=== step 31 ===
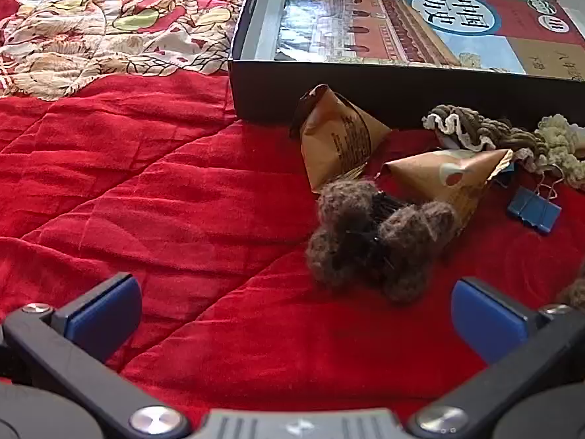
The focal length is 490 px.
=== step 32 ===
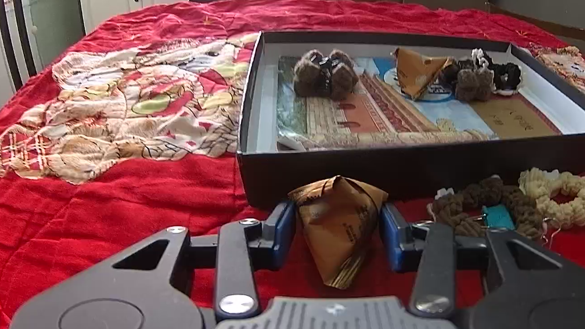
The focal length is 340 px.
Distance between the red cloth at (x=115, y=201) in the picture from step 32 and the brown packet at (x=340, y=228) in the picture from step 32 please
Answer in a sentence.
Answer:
I'd say 15.2 centimetres.
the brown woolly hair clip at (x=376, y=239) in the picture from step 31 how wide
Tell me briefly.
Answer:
Roughly 5.1 centimetres.
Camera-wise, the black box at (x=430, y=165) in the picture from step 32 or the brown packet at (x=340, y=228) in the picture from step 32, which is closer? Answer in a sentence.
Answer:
The brown packet is nearer.
